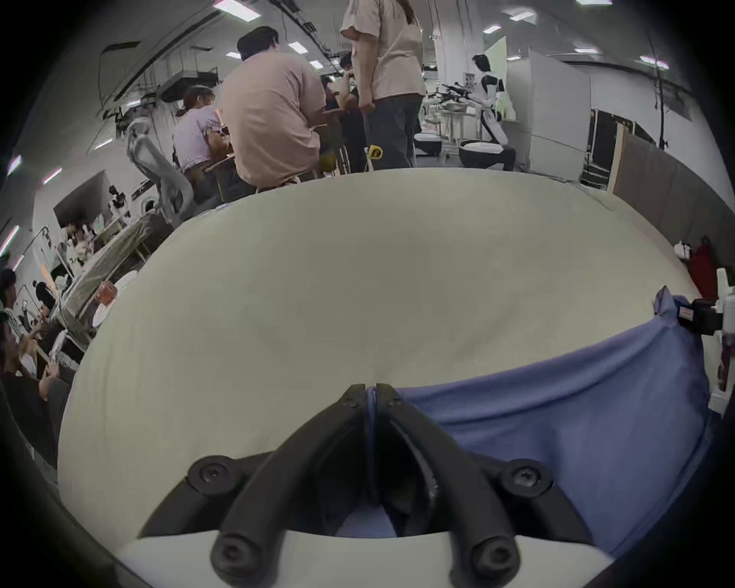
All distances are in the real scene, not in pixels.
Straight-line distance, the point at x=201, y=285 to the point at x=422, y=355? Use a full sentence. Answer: In the real scene, the point at x=201, y=285 and the point at x=422, y=355 are separated by 14.5 inches, point to point.
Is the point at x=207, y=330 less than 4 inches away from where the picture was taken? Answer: no
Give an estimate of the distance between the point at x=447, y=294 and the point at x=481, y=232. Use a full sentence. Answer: The vector from the point at x=447, y=294 to the point at x=481, y=232 has a length of 6.4 inches.
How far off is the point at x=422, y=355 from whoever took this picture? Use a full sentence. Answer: The depth of the point at x=422, y=355 is 7.2 inches.
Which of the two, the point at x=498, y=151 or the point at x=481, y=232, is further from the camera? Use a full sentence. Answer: Between the point at x=481, y=232 and the point at x=498, y=151, the one that lies farther from the camera is the point at x=498, y=151.
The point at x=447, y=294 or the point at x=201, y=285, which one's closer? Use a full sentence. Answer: Looking at the point at x=201, y=285 and the point at x=447, y=294, the camera sits closer to the point at x=447, y=294.
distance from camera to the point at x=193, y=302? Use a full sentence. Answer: From where the picture was taken, the point at x=193, y=302 is about 11.0 inches away.
